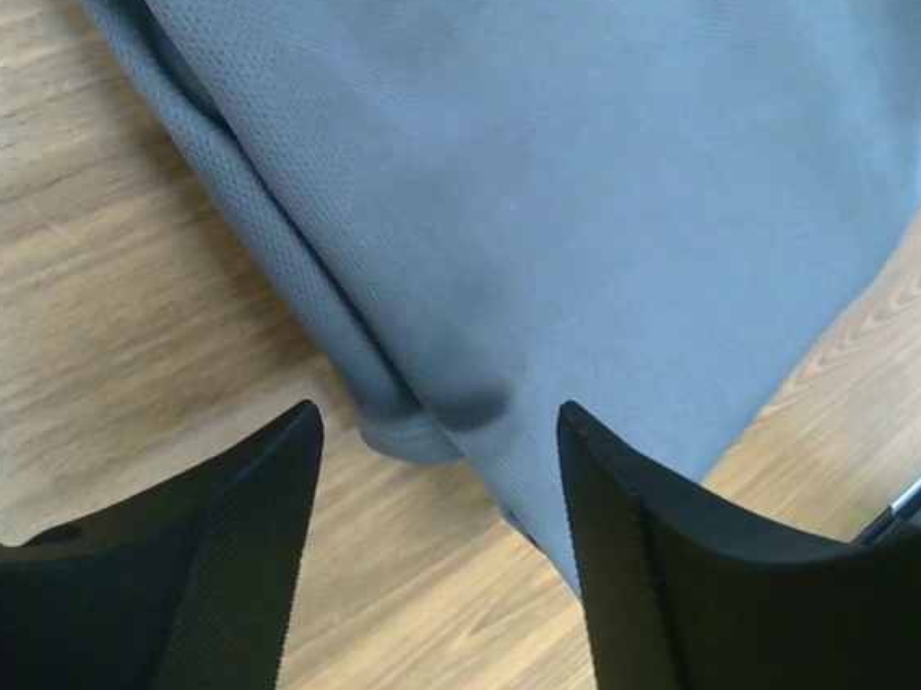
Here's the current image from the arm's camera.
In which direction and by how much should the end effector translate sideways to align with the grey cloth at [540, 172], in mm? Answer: 26 right
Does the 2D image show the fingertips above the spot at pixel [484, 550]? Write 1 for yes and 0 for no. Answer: 1
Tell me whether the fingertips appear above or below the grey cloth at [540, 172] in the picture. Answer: below
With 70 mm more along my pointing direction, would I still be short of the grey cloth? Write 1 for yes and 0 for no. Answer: 0
